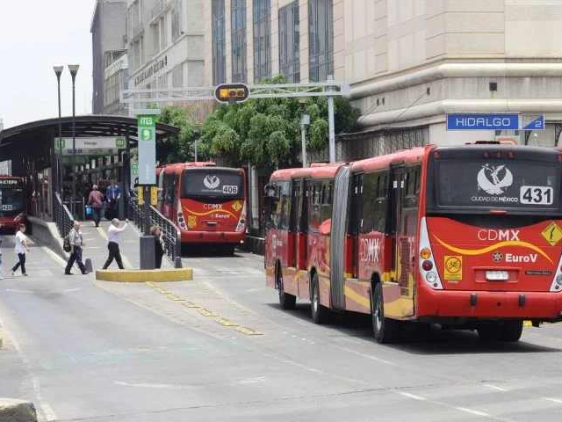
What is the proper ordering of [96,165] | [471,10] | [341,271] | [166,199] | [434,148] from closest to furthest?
1. [434,148]
2. [341,271]
3. [471,10]
4. [166,199]
5. [96,165]

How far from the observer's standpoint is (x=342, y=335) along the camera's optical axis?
959 inches

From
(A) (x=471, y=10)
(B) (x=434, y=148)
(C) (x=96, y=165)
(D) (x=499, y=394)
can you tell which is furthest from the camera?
(C) (x=96, y=165)

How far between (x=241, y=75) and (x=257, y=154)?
18.3 meters

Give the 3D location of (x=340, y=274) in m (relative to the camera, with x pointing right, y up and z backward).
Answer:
(1.15, -1.23, -25.49)

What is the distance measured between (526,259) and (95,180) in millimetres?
56880

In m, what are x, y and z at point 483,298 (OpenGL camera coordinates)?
(3.15, -1.36, -20.44)

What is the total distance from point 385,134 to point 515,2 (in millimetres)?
8352

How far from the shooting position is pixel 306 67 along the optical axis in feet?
206

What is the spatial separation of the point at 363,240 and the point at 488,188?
3927 millimetres

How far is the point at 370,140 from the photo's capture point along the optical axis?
175 feet

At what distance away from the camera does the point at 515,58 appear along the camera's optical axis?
45707 mm

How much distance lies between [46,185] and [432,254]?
46.0 m

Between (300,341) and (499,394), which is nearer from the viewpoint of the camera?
(499,394)

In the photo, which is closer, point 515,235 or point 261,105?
point 515,235

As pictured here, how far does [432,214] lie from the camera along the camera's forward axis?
807 inches

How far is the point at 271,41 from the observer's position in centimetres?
6920

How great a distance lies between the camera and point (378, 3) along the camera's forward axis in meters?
52.4

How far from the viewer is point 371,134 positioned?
52.9 meters

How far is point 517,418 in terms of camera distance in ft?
42.1

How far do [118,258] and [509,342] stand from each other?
20327 millimetres

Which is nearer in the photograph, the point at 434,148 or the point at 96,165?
the point at 434,148

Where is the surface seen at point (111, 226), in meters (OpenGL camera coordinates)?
(-5.22, -0.47, -40.61)
